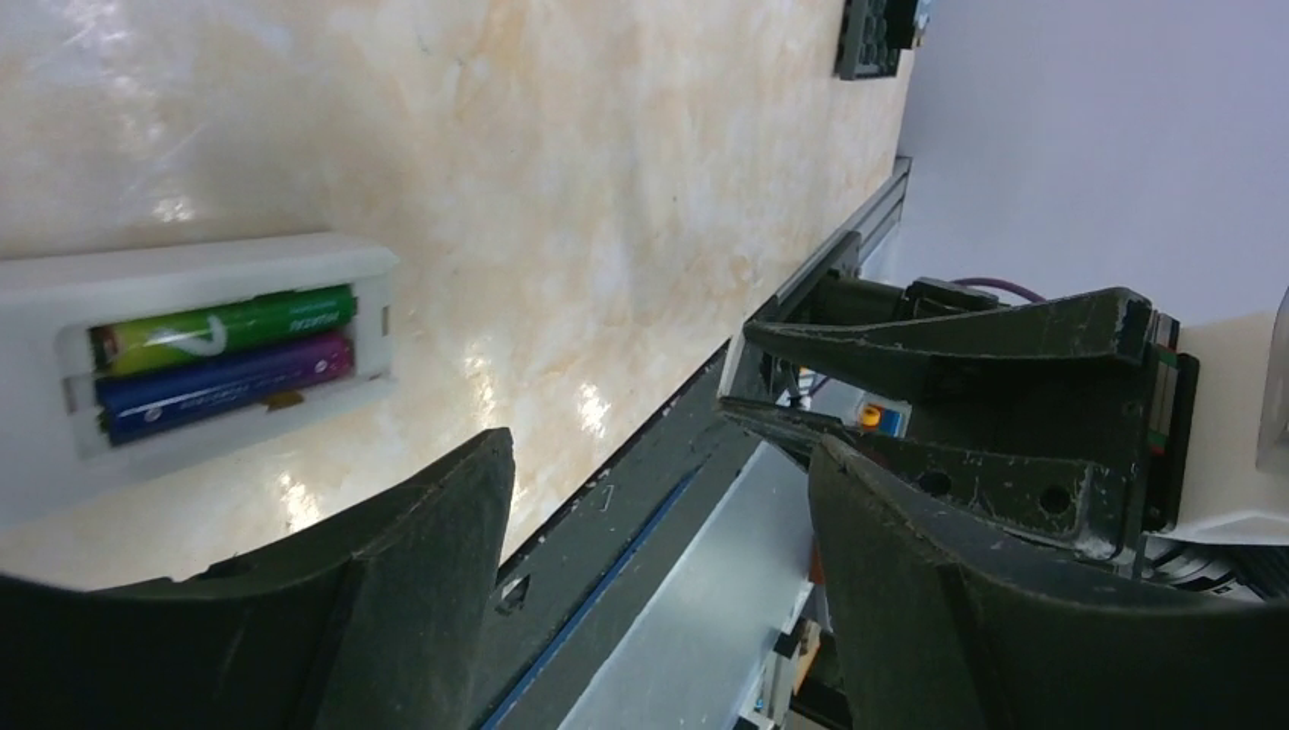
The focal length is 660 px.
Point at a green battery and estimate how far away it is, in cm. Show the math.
Position in the image: (167, 341)
Edges: (95, 354), (354, 304)
Size in the image = sqrt((354 - 95)^2 + (354 - 304)^2) = 264 px
Real size ≈ 4.4 cm
Depth = focal length * real size / size in the image = 660 * 4.4 / 264 = 11.0 cm
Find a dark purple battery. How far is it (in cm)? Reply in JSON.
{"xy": [167, 399], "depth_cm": 10.9}
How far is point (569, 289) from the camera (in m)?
0.236
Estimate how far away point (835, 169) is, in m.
0.487
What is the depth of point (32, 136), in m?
0.100
